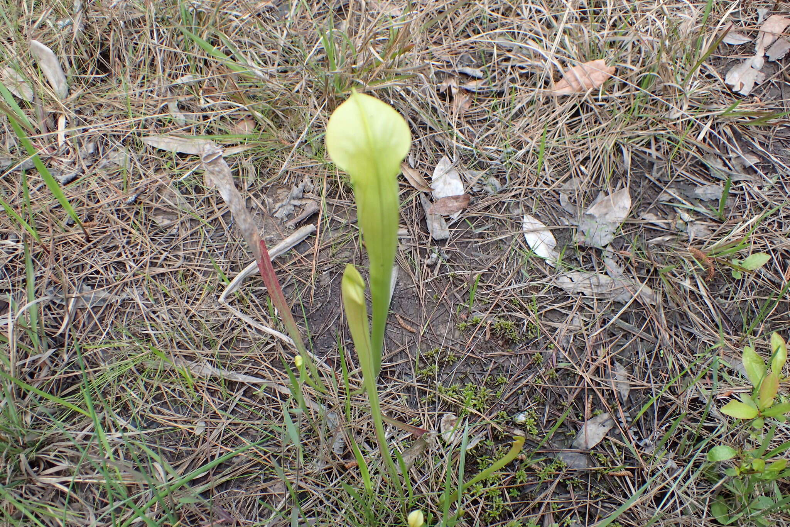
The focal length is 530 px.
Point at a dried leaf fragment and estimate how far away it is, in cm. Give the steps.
Pixel: (231, 194)
Edges: (205, 145), (260, 256)
Size in pixels = sqrt((260 - 205)^2 + (256 - 145)^2) = 124 px
Physical size ≈ 9.6 cm
Distance = focal length * physical size / size in pixels = 530 * 9.6 / 124 = 41.0 cm
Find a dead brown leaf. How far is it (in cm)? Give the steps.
Pixel: (584, 77)
Edges: (551, 91), (614, 66)
Size in pixels = sqrt((614 - 551)^2 + (91 - 66)^2) = 68 px
Physical size ≈ 8.1 cm
Distance = focal length * physical size / size in pixels = 530 * 8.1 / 68 = 63.1 cm
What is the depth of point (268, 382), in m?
0.522
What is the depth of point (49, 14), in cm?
66.2
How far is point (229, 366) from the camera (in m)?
0.533
